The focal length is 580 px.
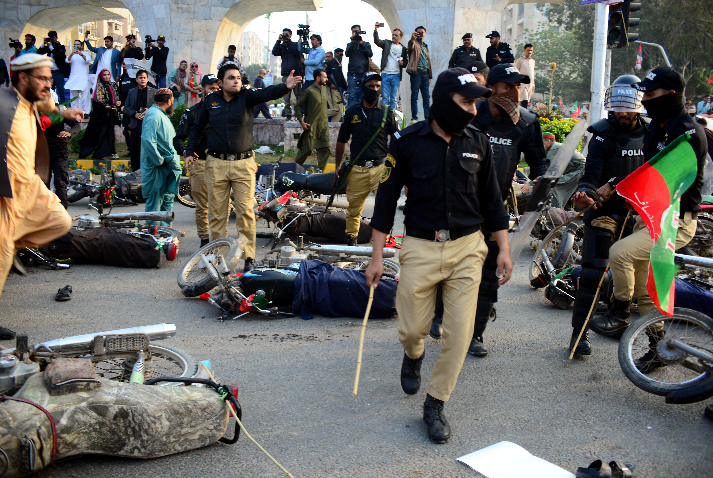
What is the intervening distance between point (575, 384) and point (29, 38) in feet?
59.4

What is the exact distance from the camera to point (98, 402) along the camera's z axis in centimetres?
270

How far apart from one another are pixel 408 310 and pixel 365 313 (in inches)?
26.7

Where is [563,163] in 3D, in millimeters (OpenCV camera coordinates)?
(1612, -589, 4508)

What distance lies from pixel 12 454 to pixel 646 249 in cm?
388

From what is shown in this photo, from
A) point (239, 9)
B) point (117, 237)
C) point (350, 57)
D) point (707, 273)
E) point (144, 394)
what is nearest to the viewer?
point (144, 394)

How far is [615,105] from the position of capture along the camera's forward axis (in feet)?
14.0

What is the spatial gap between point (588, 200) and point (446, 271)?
5.25 feet

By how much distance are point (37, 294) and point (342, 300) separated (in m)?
3.07

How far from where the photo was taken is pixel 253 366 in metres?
4.12

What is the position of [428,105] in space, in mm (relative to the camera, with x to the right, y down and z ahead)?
(2014, -3739, 16156)

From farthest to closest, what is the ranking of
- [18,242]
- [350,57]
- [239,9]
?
[239,9]
[350,57]
[18,242]

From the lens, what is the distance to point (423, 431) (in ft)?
10.8

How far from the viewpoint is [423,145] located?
3.26 m

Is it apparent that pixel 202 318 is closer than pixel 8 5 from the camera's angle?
Yes

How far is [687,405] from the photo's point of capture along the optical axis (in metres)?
3.64

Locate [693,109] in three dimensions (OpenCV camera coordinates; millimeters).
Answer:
(9030, -3457, 15469)

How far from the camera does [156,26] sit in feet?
61.5

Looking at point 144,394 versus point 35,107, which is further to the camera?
point 35,107

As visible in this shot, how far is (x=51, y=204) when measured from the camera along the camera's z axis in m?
4.12

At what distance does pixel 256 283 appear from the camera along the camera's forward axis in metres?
5.26

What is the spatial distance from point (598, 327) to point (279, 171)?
6.82 m

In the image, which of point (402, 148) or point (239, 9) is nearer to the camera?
point (402, 148)
